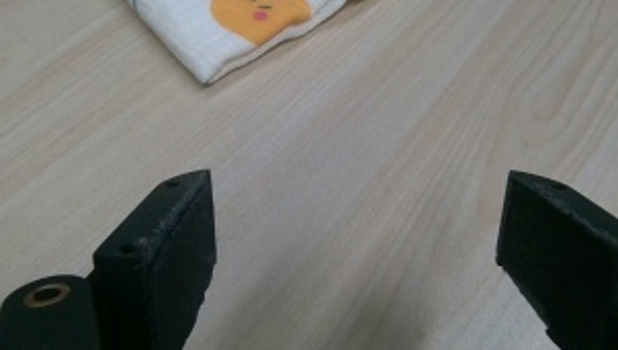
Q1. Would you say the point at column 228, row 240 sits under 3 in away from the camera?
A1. No

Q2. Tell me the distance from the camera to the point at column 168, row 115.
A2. 6.1 in

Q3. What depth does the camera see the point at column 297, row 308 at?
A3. 5.0 in

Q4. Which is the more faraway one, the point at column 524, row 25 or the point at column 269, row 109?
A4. The point at column 524, row 25

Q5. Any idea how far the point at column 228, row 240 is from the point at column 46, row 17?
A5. 4.7 in

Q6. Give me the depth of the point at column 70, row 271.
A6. 5.0 in

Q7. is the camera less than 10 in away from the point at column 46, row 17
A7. Yes

